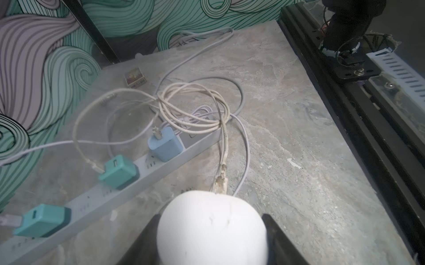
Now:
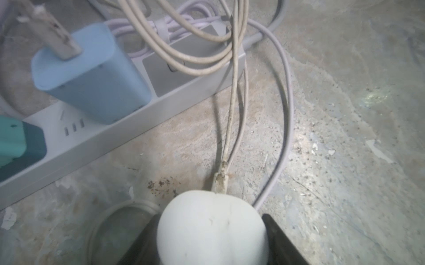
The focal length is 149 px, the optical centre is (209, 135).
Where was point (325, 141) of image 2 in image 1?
[267, 161]
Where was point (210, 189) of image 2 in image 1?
[209, 190]
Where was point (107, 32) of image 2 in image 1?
[171, 129]
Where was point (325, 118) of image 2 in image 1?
[266, 150]
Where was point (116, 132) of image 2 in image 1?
[167, 166]
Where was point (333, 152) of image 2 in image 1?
[271, 166]
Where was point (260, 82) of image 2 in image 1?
[234, 137]
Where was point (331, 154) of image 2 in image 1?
[270, 167]
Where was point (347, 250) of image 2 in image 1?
[280, 213]
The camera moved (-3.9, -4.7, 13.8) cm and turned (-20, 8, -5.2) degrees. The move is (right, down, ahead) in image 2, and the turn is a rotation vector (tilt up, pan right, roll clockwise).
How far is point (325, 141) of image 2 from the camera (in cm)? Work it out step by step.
Same point in image 1: (267, 161)
Lens distortion: small
Without the rotation = (267, 161) rotated by (20, -8, 5.2) degrees = (244, 112)
Parallax in x = 244 - 325 = -81 px
Pixels from centre = 244 - 209 = 35 px
Depth = (focal length * move right - pixels from centre * move ahead) / parallax = (149 * (-3.9) - 35 * 13.8) / (-81) = (-581.1 - 483) / (-81) = -1064.1 / (-81) = 13.1 cm
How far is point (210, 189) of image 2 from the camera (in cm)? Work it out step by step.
Same point in image 1: (209, 190)
Lens distortion: small
Without the rotation = (209, 190) rotated by (20, -8, 5.2) degrees = (186, 135)
Parallax in y = 135 - 189 = -54 px
Pixels from centre = 135 - 135 = 0 px
Depth = (focal length * move down - pixels from centre * move ahead) / parallax = (149 * (-4.7) - 0 * 13.8) / (-54) = (-700.3 - 0) / (-54) = -700.3 / (-54) = 13.0 cm
